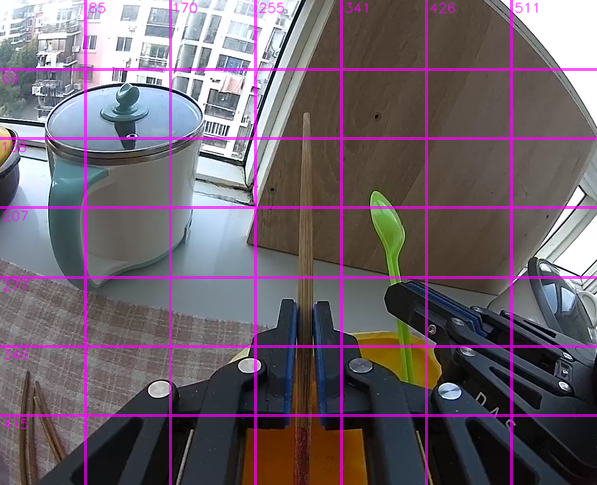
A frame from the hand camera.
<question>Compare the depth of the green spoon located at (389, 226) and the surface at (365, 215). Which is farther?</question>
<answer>the surface at (365, 215)</answer>
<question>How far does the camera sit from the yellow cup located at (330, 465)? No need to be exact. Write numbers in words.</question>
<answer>twenty-one centimetres</answer>
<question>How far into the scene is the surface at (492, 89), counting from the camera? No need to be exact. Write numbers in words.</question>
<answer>twenty-six centimetres</answer>
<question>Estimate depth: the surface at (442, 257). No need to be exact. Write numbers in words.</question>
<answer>forty-two centimetres</answer>
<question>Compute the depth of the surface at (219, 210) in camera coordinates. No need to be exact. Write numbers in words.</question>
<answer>forty centimetres</answer>
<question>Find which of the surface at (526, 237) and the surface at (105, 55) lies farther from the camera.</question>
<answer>the surface at (526, 237)</answer>
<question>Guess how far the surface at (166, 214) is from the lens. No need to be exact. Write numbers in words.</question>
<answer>twenty-six centimetres</answer>
